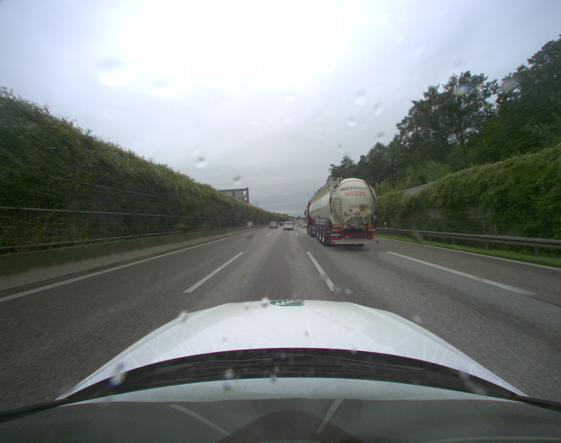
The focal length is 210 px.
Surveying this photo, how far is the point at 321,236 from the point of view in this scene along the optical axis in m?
13.8

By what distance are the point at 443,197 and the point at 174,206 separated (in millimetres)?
17613

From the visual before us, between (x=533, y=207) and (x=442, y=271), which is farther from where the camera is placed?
(x=533, y=207)

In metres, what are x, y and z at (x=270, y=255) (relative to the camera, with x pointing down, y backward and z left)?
(1.57, -9.44, 0.65)

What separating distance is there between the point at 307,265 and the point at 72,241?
7.73 m

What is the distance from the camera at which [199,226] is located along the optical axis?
54.8 feet

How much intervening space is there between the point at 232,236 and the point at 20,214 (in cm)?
1699

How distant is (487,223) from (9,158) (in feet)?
64.6

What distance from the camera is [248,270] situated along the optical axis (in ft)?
21.5

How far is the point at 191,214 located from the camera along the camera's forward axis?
15.5 meters

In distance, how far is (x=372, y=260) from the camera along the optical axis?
7.99 meters

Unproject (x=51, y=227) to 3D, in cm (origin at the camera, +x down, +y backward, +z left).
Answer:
(21, -636, 705)

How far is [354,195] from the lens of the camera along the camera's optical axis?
31.7ft

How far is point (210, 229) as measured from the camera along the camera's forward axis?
18856 mm

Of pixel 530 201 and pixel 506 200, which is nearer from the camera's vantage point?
pixel 530 201

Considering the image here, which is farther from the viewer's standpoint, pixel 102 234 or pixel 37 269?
pixel 102 234

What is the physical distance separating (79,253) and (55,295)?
250 centimetres

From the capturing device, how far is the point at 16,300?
4253 mm

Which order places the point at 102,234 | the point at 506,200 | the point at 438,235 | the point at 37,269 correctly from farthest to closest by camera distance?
the point at 438,235, the point at 506,200, the point at 102,234, the point at 37,269

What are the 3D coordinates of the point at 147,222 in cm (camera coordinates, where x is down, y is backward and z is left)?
(14, -1105, 718)

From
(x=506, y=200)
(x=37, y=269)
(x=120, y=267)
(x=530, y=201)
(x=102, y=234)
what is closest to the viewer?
(x=37, y=269)

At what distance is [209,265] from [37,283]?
412 cm

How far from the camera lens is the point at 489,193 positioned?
10904mm
